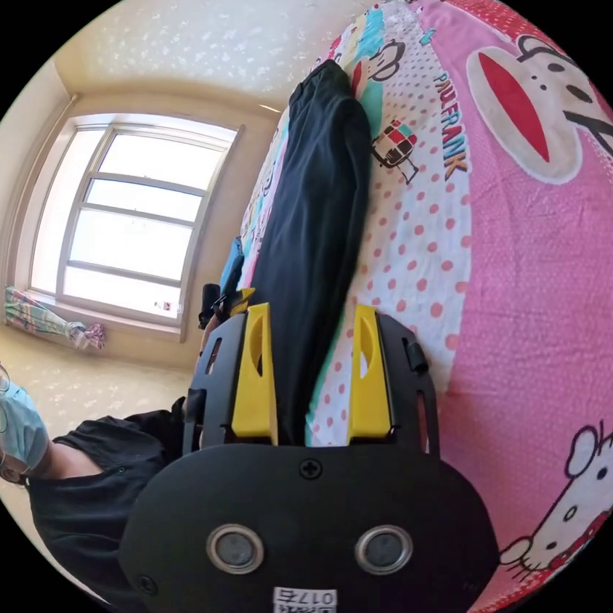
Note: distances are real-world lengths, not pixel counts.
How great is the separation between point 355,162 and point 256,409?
21.6 cm

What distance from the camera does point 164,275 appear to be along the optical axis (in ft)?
4.82

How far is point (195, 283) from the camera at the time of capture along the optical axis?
1.46 meters

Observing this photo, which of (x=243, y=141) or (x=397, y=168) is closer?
(x=397, y=168)

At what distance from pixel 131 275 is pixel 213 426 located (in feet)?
6.42

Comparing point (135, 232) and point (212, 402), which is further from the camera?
point (135, 232)

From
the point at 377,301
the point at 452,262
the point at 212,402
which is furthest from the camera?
the point at 377,301

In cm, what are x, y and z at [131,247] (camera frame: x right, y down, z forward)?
(-147.6, -50.6, 130.6)

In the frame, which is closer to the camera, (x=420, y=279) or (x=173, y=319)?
(x=420, y=279)

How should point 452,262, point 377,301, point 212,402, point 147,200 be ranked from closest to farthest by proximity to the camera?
1. point 212,402
2. point 452,262
3. point 377,301
4. point 147,200

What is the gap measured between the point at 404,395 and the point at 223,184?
177.1cm

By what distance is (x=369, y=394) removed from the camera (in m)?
0.07

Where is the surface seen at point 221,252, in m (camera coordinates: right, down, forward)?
(-0.667, -0.423, 1.480)

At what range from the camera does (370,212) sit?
0.17 meters

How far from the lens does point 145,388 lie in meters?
1.12

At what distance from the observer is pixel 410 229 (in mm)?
125

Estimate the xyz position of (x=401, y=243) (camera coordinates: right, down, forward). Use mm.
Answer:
(67, -45, 131)

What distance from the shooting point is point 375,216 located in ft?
0.53

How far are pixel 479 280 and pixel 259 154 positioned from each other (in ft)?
6.05

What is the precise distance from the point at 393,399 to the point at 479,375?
0.159 feet

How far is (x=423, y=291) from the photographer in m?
0.11

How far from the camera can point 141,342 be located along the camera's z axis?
134.7cm
